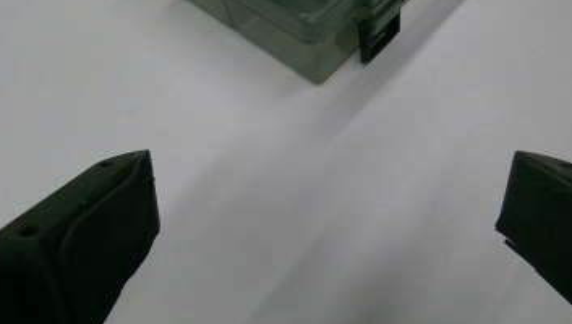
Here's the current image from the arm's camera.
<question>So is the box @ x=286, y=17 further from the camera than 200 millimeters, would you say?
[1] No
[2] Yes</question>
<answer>[1] No</answer>
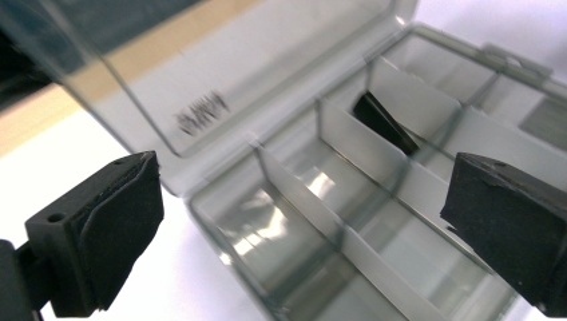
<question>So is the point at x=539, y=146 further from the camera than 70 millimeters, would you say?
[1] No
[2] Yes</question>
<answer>[2] Yes</answer>
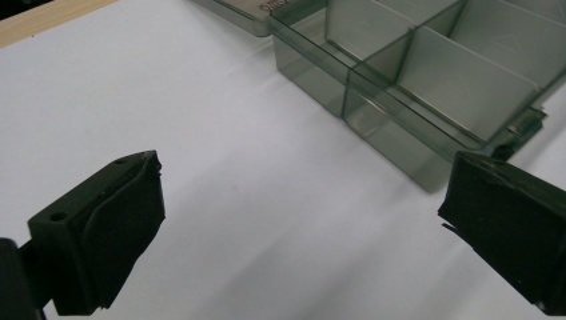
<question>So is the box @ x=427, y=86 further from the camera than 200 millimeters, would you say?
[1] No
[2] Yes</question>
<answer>[1] No</answer>
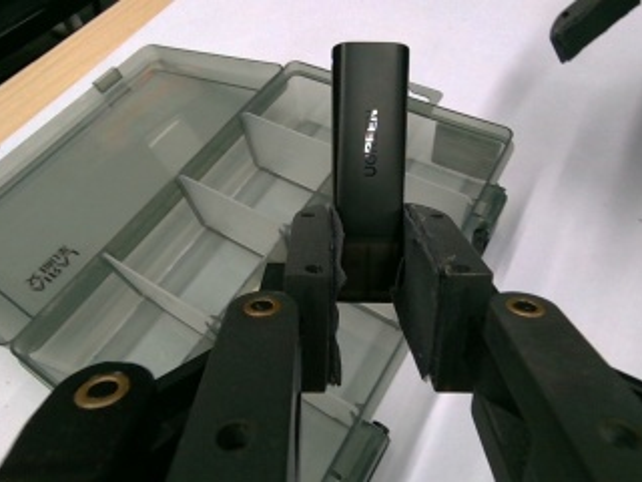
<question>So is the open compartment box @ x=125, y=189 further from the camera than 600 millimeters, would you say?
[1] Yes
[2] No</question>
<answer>[2] No</answer>
